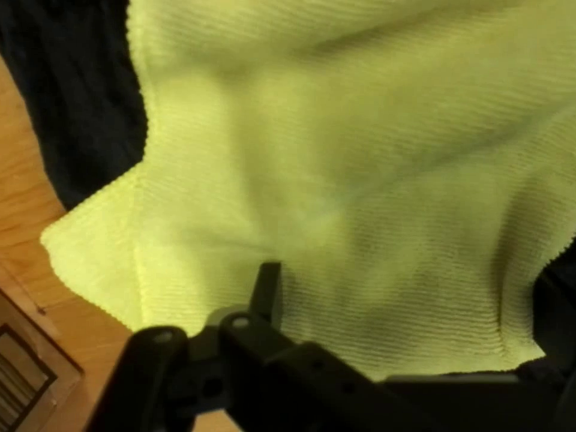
Prompt: Give an estimate of the distance between the yellow cloth seen at (316, 210) and pixel (366, 217). [mm]
Response: 17 millimeters

Prompt: distance from camera to pixel (503, 127)? [mm]
Response: 125 millimeters

Prompt: Need depth of the yellow cloth seen at (316, 210) from the camera. [mm]
Response: 150 millimeters

Prompt: Can you tell how far pixel (426, 282) is from the camera? [mm]
Response: 146 millimeters

